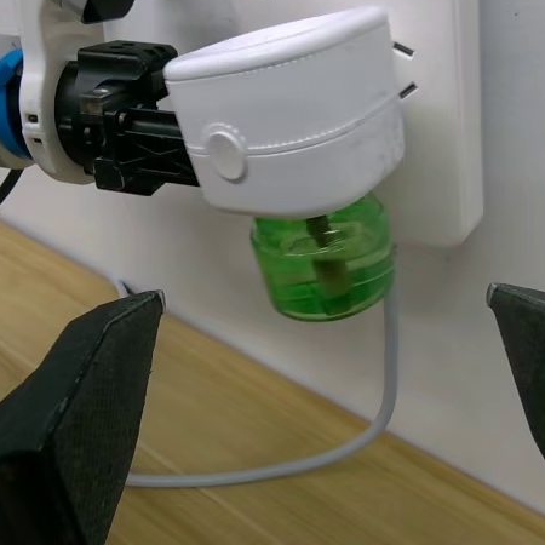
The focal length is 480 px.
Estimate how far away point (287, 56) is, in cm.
10.4
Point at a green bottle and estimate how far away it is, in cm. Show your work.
Location: (326, 265)
Endpoints: (263, 276), (392, 248)
Span in pixels = sqrt((392 - 263)**2 + (276 - 248)**2) = 132 px
Real span ~ 4.5 cm
Distance = focal length * real span / span in pixels = 480 * 4.5 / 132 = 16.4 cm
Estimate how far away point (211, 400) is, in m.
0.360
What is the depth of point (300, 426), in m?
0.340
